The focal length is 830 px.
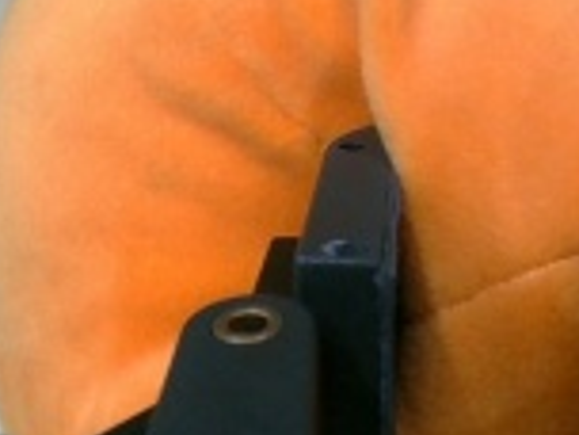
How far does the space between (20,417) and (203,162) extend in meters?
0.036

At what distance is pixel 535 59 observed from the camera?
0.277 feet

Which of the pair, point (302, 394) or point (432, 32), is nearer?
point (302, 394)

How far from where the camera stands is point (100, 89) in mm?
93

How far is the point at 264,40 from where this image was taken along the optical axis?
89 millimetres

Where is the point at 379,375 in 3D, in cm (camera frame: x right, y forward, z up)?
(0.8, 7.5, -1.4)

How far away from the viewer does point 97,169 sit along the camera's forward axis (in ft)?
0.307

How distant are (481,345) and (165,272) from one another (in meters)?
0.035

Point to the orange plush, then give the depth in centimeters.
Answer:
(371, 17), 8.6 centimeters

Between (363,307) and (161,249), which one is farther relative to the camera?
(161,249)

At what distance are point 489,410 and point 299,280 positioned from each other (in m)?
0.027

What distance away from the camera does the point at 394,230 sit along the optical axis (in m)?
0.078

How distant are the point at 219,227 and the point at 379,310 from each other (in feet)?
0.086

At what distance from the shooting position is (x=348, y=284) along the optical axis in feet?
0.238

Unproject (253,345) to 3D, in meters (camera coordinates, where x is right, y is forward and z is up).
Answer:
(-0.003, 0.068, -0.010)

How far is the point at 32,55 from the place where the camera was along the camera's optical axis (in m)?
0.097

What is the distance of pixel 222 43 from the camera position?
90 millimetres
